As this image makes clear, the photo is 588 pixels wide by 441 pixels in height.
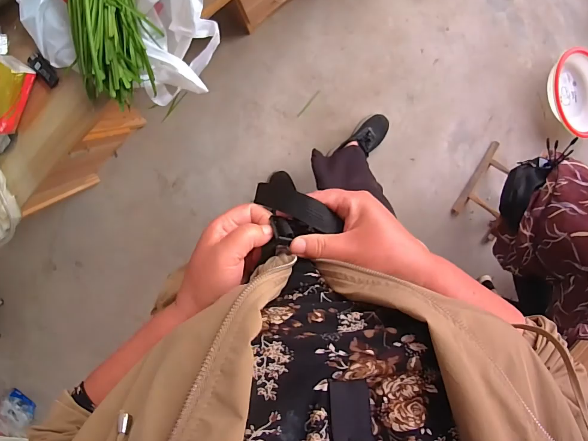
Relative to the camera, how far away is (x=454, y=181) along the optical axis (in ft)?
4.28

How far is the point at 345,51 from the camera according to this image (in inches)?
45.88

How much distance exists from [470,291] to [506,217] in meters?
0.81

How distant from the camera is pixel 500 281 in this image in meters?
1.39

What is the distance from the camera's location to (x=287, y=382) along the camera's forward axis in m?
0.19

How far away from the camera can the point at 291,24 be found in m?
1.15

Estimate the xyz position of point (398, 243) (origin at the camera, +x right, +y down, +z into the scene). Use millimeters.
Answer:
(92, 21, 317)

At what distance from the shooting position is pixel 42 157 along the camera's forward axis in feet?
1.79

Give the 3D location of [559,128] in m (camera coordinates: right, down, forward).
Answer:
(1.158, -0.359, 1.254)

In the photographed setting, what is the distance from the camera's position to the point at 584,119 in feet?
3.87

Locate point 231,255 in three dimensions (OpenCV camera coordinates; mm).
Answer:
(-51, 29, 303)

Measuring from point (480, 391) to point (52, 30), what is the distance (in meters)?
0.71

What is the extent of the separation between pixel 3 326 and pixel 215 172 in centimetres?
156.7

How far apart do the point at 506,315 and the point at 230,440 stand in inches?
11.28

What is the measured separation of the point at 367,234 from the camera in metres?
0.32

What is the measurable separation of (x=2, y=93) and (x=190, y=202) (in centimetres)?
87.7

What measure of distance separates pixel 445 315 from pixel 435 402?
0.187 ft

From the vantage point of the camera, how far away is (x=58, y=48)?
463mm
